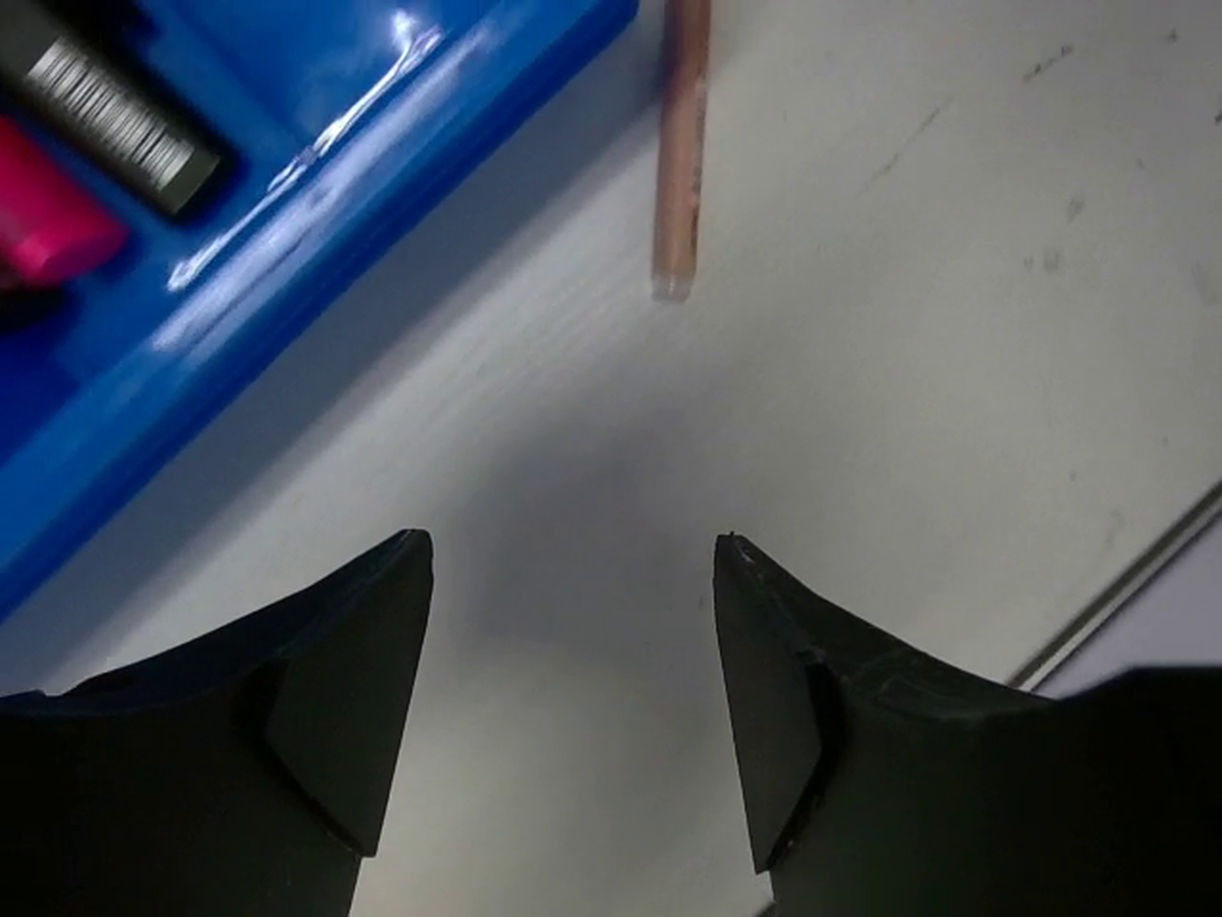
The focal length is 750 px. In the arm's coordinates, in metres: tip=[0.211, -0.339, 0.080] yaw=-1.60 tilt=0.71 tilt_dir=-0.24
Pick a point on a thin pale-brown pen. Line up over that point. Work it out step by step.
Thin pale-brown pen: pixel (673, 243)
Going straight down, the gripper lands at: (540, 481)
Gap right in the picture ~ 0.034 m
Gap up in the picture ~ 0.064 m
Picture right, in the arm's axes = (cos(yaw), sin(yaw)) = (cos(-1.60), sin(-1.60)) = (-0.029, -1.000)
Picture up, in the arm's axes = (-sin(yaw), cos(yaw)) = (1.000, -0.029)
Move = gap right * picture right + gap up * picture up = 0.034 * (-0.029, -1.000) + 0.064 * (1.000, -0.029) = (0.063, -0.036) m
Target = tip + move = (0.211, -0.339) + (0.063, -0.036) = (0.274, -0.375) m
Length of the move = sqrt(0.063**2 + (-0.036)**2) = 0.073 m
Lined up already (within 0.02 m)? 0.073 >= 0.02, so no
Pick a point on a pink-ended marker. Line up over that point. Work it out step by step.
Pink-ended marker: pixel (58, 234)
Going straight down, the gripper lands at: (540, 481)
Gap right in the picture ~ -0.105 m
Gap up in the picture ~ 0.064 m
Picture right, in the arm's axes = (cos(yaw), sin(yaw)) = (cos(-1.60), sin(-1.60)) = (-0.029, -1.000)
Picture up, in the arm's axes = (-sin(yaw), cos(yaw)) = (1.000, -0.029)
Move = gap right * picture right + gap up * picture up = -0.105 * (-0.029, -1.000) + 0.064 * (1.000, -0.029) = (0.067, 0.103) m
Target = tip + move = (0.211, -0.339) + (0.067, 0.103) = (0.278, -0.236) m
Length of the move = sqrt(0.067**2 + 0.103**2) = 0.123 m
Lined up already (within 0.02 m)? 0.123 >= 0.02, so no
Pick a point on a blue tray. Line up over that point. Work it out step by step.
Blue tray: pixel (358, 106)
Going straight down, the gripper lands at: (540, 481)
Gap right in the picture ~ -0.044 m
Gap up in the picture ~ 0.096 m
Picture right, in the arm's axes = (cos(yaw), sin(yaw)) = (cos(-1.60), sin(-1.60)) = (-0.029, -1.000)
Picture up, in the arm's axes = (-sin(yaw), cos(yaw)) = (1.000, -0.029)
Move = gap right * picture right + gap up * picture up = -0.044 * (-0.029, -1.000) + 0.096 * (1.000, -0.029) = (0.097, 0.041) m
Target = tip + move = (0.211, -0.339) + (0.097, 0.041) = (0.308, -0.298) m
Length of the move = sqrt(0.097**2 + 0.041**2) = 0.105 m
Lined up already (within 0.02 m)? 0.105 >= 0.02, so no
